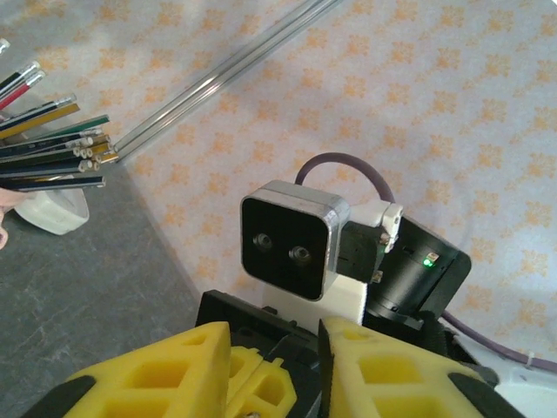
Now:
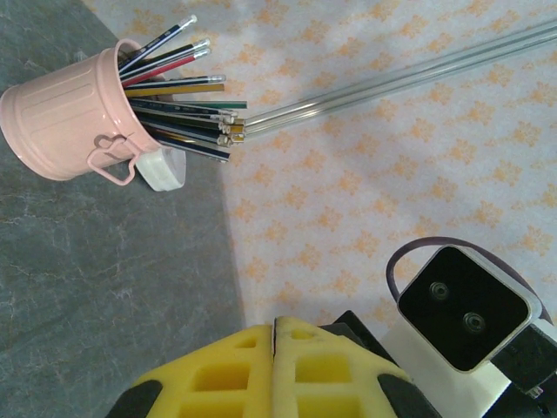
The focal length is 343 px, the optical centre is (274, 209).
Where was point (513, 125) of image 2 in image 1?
[389, 48]
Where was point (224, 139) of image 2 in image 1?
[88, 164]
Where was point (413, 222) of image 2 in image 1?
[334, 168]
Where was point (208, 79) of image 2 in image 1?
[56, 104]
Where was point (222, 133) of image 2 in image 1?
[83, 159]
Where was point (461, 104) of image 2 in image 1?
[338, 43]
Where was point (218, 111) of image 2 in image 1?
[79, 135]
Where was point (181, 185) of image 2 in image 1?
[86, 218]
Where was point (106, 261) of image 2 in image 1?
[24, 331]
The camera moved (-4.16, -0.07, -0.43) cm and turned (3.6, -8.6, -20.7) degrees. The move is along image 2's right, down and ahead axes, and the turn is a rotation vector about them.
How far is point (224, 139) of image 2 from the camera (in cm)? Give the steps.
Same point in image 1: (88, 164)
Lens distortion: small
Corrected for the turn = (88, 164) rotated by (-3.6, 8.6, 20.7) degrees = (172, 138)
Shift in x = 172 - 224 = -52 px
Pixels from centre = 172 - 274 = -102 px
Depth = (focal length * move right - pixels from centre * move ahead) / shift = (343 * (-4.16) - (-102) * (-0.43)) / (-52) = (-1426.88 - 43.86) / (-52) = -1470.74 / (-52) = 28.3 cm
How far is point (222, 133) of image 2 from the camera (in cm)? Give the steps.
Same point in image 1: (83, 159)
Lens distortion: small
Corrected for the turn = (83, 159) rotated by (-3.6, 8.6, 20.7) degrees = (170, 132)
Shift in x = 170 - 222 = -52 px
Pixels from centre = 170 - 274 = -104 px
Depth = (focal length * move right - pixels from centre * move ahead) / shift = (343 * (-4.16) - (-104) * (-0.43)) / (-52) = (-1426.88 - 44.72) / (-52) = -1471.6 / (-52) = 28.3 cm
